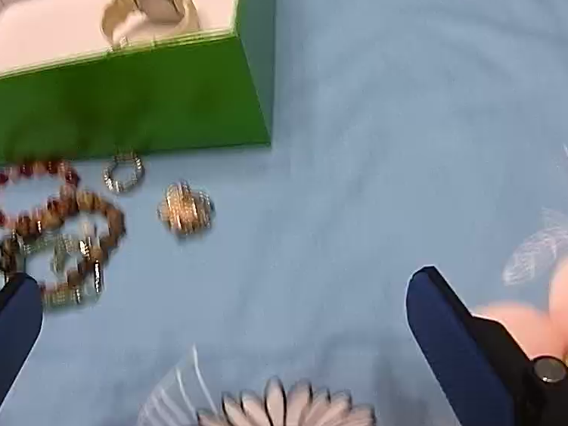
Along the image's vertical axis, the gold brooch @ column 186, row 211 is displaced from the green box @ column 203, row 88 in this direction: down.
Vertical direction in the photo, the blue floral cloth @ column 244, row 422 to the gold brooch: up.
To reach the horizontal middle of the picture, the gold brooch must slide right.
